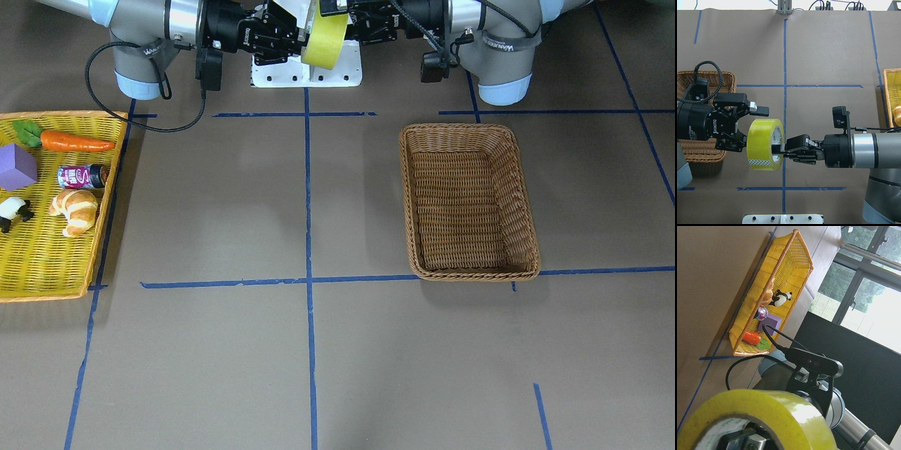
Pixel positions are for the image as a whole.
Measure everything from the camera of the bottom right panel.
Compute the depth of pixel x=745, y=309 in camera coordinates.
(a) 20.8 cm (b) 63.6 cm (c) 111.0 cm (d) 36.4 cm
Answer: b
Compute the depth of pixel x=783, y=363 in camera coordinates.
(a) 12.7 cm (b) 23.0 cm (c) 41.7 cm
Answer: c
Compute the depth of pixel x=761, y=372 in camera coordinates.
(a) 44.9 cm (b) 29.1 cm
Answer: a
Compute the depth of pixel x=677, y=378 in camera coordinates.
(a) 55.0 cm (b) 30.5 cm
Answer: a
Compute the depth of pixel x=806, y=302 in camera coordinates.
(a) 80.8 cm (b) 129.4 cm
Answer: b
Compute the depth of pixel x=735, y=255 in camera coordinates.
(a) 98.6 cm (b) 53.1 cm (c) 182.9 cm
Answer: b
